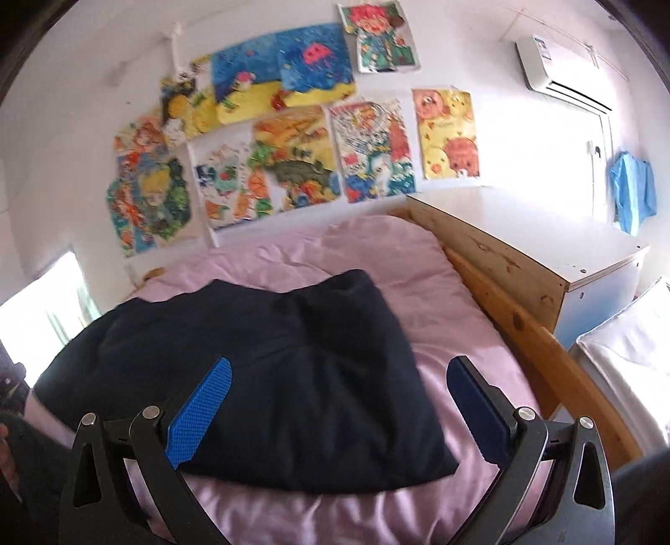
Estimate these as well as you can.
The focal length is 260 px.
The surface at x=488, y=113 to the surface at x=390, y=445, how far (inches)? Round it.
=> 45 inches
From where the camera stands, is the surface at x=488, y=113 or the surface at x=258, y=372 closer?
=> the surface at x=258, y=372
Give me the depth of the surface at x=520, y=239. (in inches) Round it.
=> 15 inches
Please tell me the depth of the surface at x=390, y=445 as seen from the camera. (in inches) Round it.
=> 6 inches
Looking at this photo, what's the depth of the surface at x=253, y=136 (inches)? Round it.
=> 31 inches
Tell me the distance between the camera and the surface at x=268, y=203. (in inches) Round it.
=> 35 inches
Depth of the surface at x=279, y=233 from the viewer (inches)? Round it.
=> 37 inches
